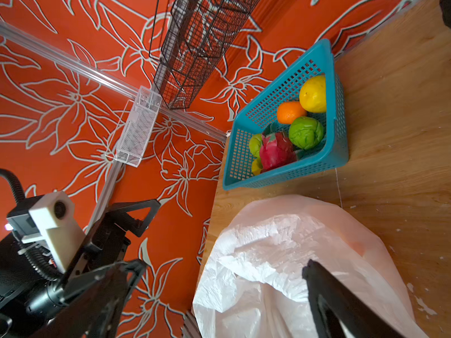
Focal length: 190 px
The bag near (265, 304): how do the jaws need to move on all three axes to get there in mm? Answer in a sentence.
Along the gripper's own axes, the bag is offset from the fingertips by 94 mm to the right, 296 mm down and 144 mm forward.

